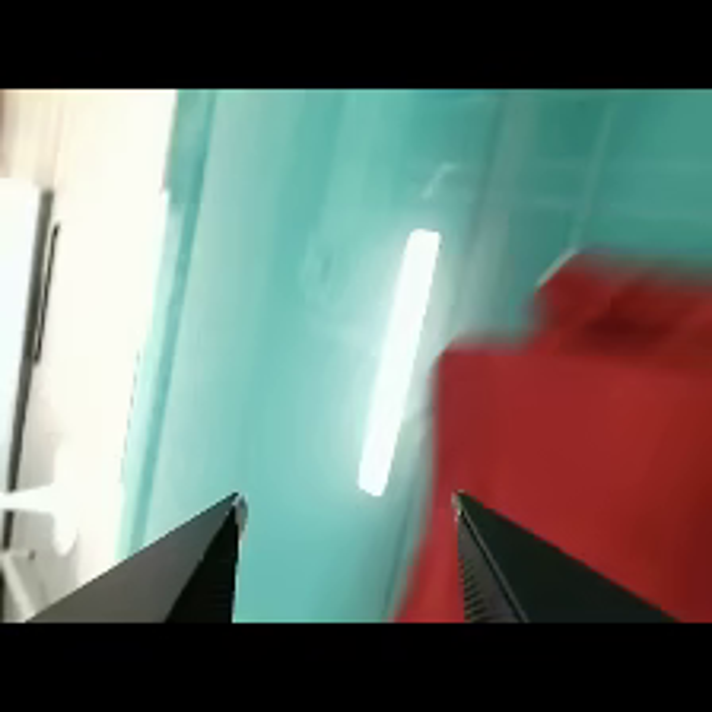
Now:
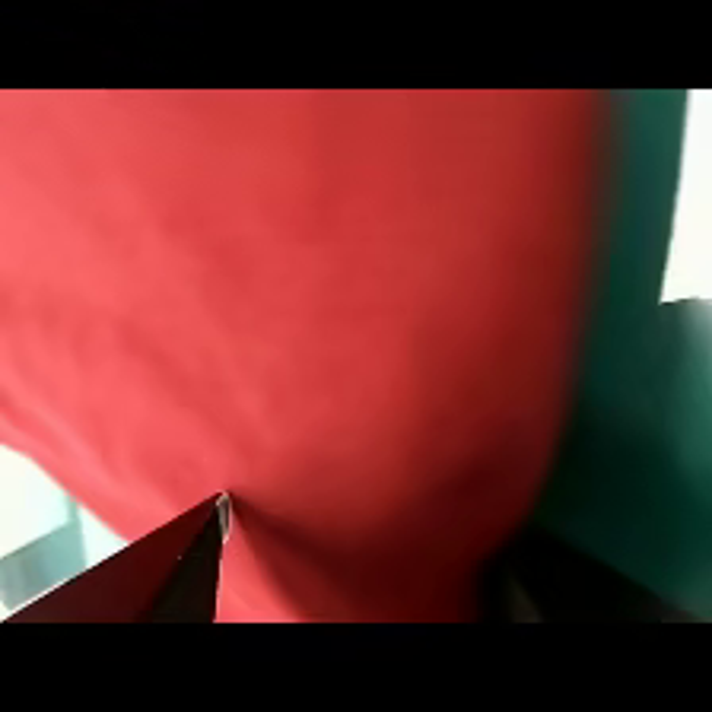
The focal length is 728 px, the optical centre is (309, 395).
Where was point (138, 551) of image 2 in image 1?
on the gripper
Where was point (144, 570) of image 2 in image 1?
on the gripper
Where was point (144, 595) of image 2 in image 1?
on the gripper
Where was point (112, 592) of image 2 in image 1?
on the gripper
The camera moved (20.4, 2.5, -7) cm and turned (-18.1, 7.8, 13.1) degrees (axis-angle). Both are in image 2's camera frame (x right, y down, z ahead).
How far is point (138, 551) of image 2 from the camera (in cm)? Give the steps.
Same point in image 1: it moves with the camera, so can't triangulate
Depth ≈ 13.3 cm
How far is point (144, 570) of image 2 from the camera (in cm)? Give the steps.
Same point in image 1: it moves with the camera, so can't triangulate
Depth ≈ 12.5 cm
